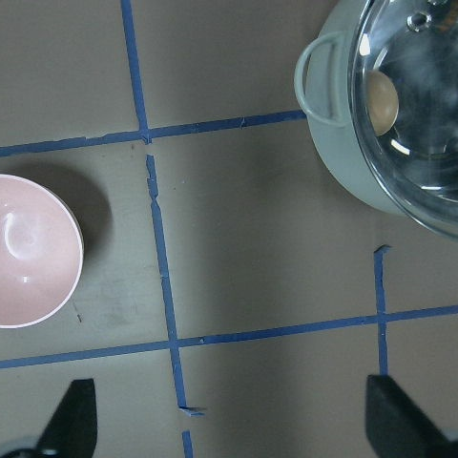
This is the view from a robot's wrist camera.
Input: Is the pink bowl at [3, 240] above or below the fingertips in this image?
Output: In the image, the pink bowl at [3, 240] is above the fingertips.
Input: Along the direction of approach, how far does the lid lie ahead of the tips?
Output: 11 in from the fingertips.
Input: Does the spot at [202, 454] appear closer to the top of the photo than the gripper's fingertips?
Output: No.
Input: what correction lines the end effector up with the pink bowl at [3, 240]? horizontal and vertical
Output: Jog 9 in to the left and 0 in up.
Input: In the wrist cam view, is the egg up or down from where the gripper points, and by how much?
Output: Approximately 6 in up.
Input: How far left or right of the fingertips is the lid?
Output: Just about 8 in to the right.
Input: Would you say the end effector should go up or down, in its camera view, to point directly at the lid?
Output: Up, toward the lid.
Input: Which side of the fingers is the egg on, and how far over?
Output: Close to 6 in to the right.
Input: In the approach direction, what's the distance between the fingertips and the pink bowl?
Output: Roughly 12 in ahead of the tips.
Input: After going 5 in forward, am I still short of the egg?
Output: yes
